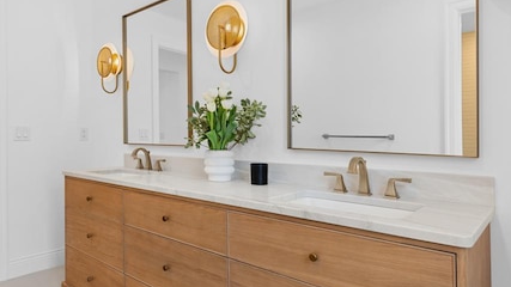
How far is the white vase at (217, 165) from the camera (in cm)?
202.7
